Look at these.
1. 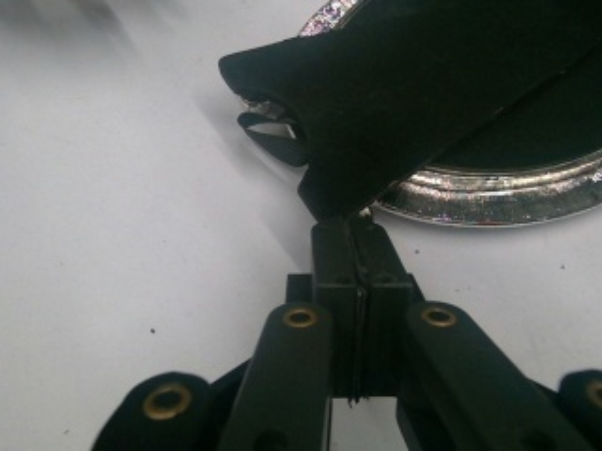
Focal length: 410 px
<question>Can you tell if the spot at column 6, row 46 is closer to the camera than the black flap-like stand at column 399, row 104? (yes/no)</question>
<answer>No.</answer>
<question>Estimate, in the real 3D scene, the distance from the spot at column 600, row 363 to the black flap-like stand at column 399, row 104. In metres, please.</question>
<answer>Approximately 0.093 meters.</answer>
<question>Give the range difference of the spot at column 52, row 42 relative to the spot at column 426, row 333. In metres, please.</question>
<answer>Approximately 0.094 meters.</answer>
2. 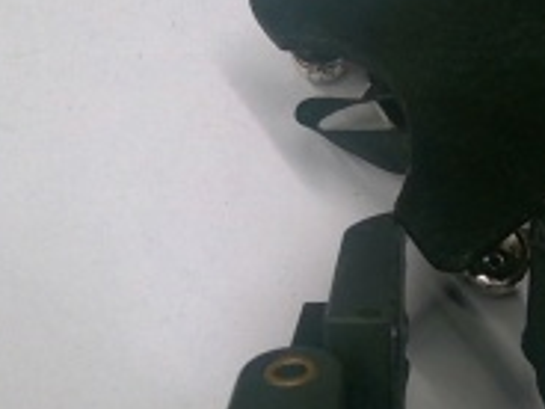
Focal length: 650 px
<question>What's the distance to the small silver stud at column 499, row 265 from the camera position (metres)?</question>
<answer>Somewhere near 0.093 meters.</answer>
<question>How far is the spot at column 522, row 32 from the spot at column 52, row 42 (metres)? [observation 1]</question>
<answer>roughly 0.175 meters</answer>
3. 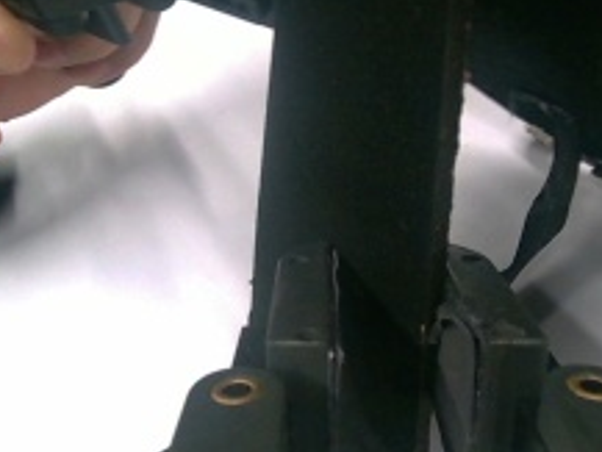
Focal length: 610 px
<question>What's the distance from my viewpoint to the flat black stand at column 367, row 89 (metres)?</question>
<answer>Looks like 0.087 meters.</answer>
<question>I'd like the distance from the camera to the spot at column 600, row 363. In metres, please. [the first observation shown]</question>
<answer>It's about 0.108 meters away.</answer>
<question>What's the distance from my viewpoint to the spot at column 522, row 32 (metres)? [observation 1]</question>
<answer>Maybe 0.145 meters.</answer>
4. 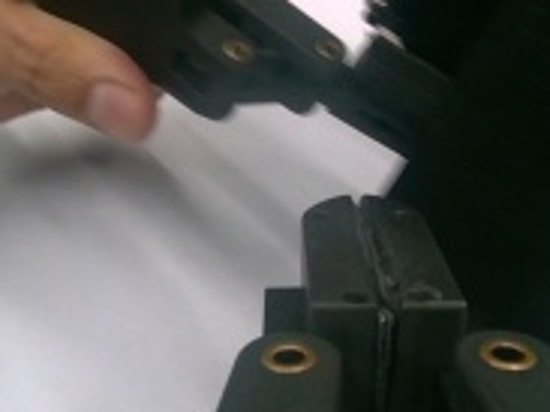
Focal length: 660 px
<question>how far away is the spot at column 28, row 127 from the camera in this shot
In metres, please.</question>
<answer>I'd estimate 0.278 meters.</answer>
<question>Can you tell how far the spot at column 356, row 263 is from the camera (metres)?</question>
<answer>Somewhere near 0.086 meters.</answer>
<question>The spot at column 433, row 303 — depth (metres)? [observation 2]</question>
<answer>Estimated at 0.109 meters.</answer>
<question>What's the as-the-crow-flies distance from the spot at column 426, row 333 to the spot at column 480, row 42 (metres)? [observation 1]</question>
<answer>~0.123 meters</answer>
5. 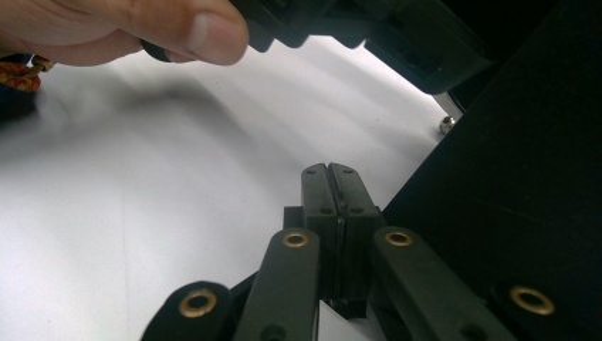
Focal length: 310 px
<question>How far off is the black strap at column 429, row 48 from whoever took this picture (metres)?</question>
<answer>Approximately 0.098 meters.</answer>
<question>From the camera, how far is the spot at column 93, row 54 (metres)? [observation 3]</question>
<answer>Depth: 0.196 meters.</answer>
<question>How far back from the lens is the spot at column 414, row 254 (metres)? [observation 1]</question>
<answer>The depth is 0.120 meters.</answer>
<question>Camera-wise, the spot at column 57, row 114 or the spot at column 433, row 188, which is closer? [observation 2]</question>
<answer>The spot at column 433, row 188 sits closer.</answer>
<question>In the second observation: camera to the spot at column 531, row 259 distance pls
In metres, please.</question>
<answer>0.087 meters from the camera.</answer>
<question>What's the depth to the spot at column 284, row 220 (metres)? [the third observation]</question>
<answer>The camera is 0.114 meters from the spot at column 284, row 220.</answer>
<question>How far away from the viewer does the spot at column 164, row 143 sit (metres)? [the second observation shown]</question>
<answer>The spot at column 164, row 143 sits about 0.139 meters away.</answer>
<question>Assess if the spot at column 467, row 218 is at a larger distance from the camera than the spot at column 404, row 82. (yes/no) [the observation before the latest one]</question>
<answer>No.</answer>
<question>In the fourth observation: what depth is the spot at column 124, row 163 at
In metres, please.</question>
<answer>0.257 meters.</answer>
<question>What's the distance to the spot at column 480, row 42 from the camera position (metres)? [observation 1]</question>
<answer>Roughly 0.142 meters from the viewpoint.</answer>
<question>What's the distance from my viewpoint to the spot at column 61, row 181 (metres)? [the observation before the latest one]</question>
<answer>I'd say 0.253 meters.</answer>
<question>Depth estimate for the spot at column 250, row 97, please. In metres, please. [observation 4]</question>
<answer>I'd say 0.154 meters.</answer>
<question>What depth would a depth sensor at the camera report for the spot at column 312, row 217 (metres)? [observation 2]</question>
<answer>About 0.124 meters from the camera.</answer>
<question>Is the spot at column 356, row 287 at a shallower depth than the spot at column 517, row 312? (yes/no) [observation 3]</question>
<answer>No.</answer>
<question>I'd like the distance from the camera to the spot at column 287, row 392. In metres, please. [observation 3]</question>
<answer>0.073 meters from the camera.</answer>
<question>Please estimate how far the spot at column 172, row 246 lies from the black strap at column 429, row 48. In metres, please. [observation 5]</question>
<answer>My estimate is 0.120 meters.</answer>
